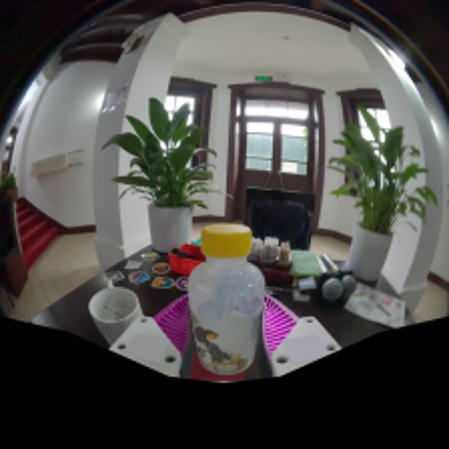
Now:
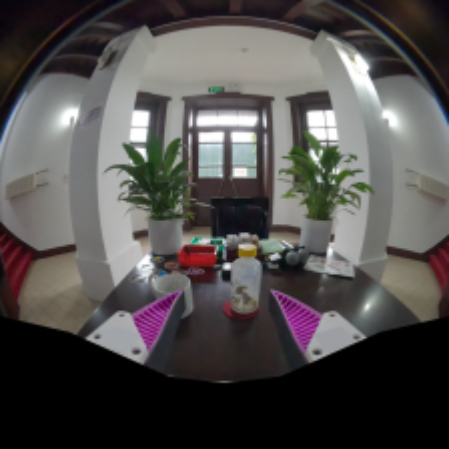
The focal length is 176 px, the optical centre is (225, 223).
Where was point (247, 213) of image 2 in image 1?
[286, 211]
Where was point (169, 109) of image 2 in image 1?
[215, 96]
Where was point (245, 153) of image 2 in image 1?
[295, 147]
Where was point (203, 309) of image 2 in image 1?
hidden
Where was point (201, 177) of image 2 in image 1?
[248, 169]
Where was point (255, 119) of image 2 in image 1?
[306, 112]
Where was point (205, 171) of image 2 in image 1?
[253, 163]
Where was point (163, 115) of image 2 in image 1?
[208, 102]
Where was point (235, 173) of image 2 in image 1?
[284, 167]
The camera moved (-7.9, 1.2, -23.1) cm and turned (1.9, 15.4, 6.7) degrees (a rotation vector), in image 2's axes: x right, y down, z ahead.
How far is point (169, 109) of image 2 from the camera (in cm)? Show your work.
Same point in image 1: (215, 96)
Lens distortion: too large to triangulate
Estimated depth ≈ 306.9 cm
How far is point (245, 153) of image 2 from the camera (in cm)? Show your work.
Same point in image 1: (295, 147)
Lens distortion: too large to triangulate
Estimated depth ≈ 369.0 cm
